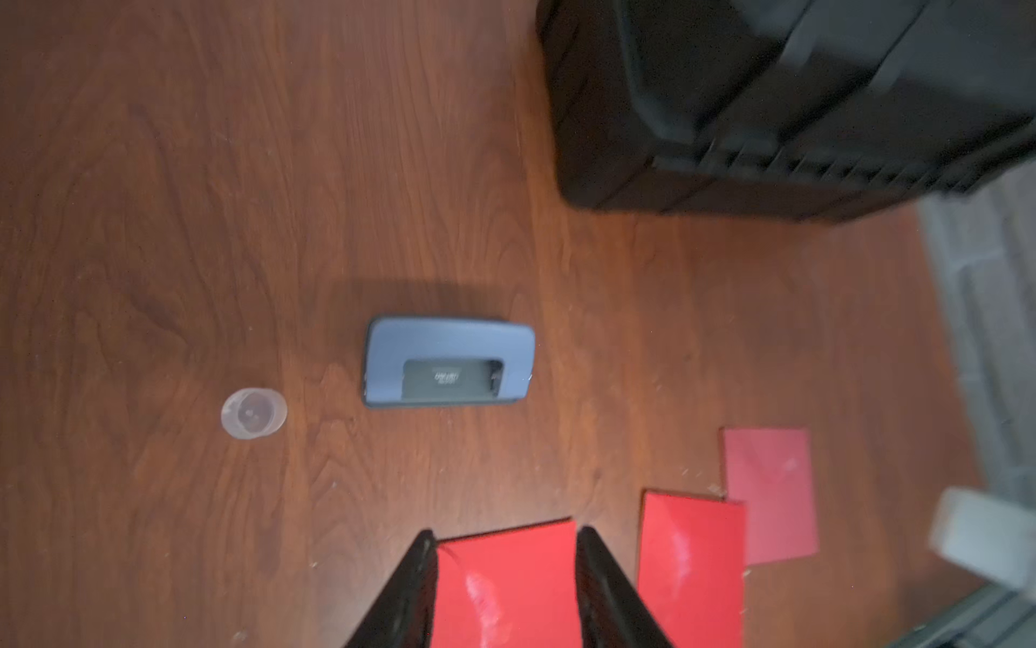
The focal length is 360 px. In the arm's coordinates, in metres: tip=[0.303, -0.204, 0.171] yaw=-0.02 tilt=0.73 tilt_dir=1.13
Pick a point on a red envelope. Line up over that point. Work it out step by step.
Red envelope: at (768, 455)
Where the gripper would land: (426, 459)
Gap right in the picture ≈ 0.324 m
Gap up in the picture ≈ -0.011 m
Picture right, in the arm's axes = (cos(yaw), sin(yaw)) = (cos(-0.02), sin(-0.02)) = (1.000, -0.020)
Picture up, in the arm's axes = (-sin(yaw), cos(yaw)) = (0.020, 1.000)
Move = gap right · picture right + gap up · picture up = 0.324 · (1.000, -0.020) + (-0.011) · (0.020, 1.000) = (0.324, -0.017) m
Target = tip + move = (0.303, -0.204) + (0.324, -0.017) = (0.627, -0.221) m
Distance to move = √(0.324² + (-0.017)²) = 0.324 m
Lined up before the move (within 0.02 m)? 0.324 ≥ 0.02, so no
